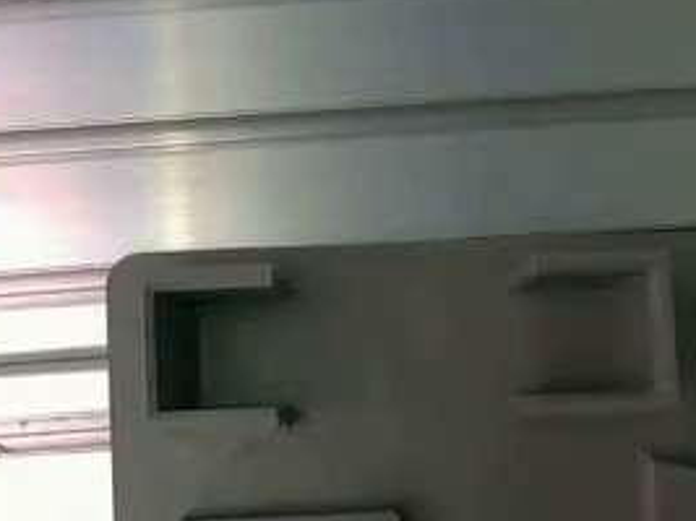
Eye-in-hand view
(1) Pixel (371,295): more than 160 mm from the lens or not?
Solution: yes
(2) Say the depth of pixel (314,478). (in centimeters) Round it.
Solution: It's 27 cm away.
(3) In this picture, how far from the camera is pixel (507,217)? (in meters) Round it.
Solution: About 0.29 m.
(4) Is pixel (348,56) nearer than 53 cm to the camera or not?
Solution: yes
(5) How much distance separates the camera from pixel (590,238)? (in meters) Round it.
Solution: Pixel (590,238) sits about 0.28 m away.
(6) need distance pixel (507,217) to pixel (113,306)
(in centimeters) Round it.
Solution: Somewhere around 11 cm.
